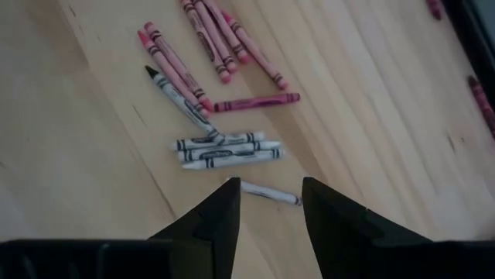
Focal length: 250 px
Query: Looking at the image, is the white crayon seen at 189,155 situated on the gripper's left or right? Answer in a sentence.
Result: To reach the white crayon seen at 189,155, the hand has to go left.
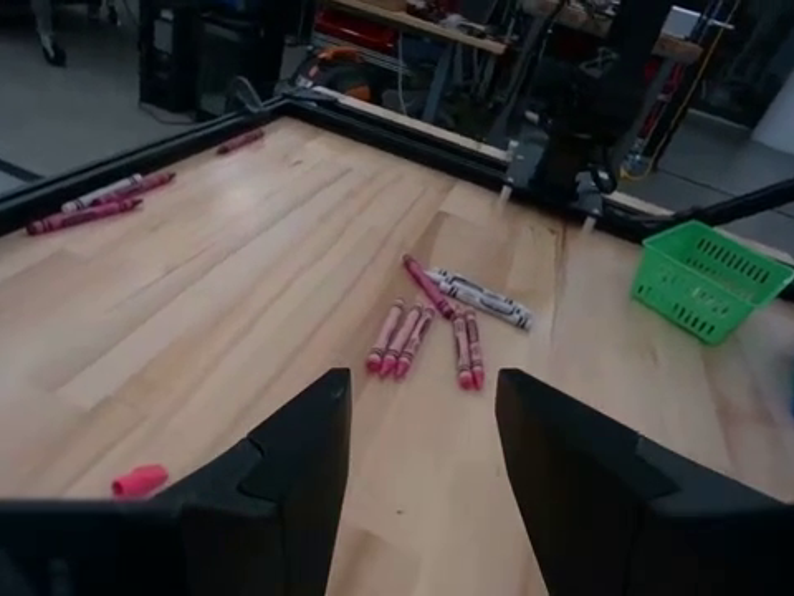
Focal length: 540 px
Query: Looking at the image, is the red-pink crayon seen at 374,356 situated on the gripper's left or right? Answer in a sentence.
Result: To reach the red-pink crayon seen at 374,356, the hand has to go left.
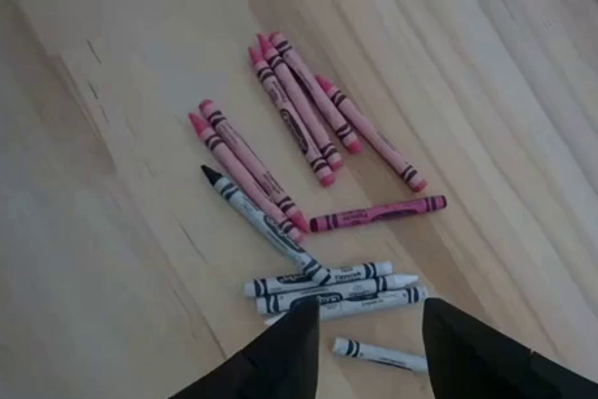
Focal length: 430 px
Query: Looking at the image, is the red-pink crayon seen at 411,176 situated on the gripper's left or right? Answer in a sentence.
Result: To reach the red-pink crayon seen at 411,176, the hand has to go right.
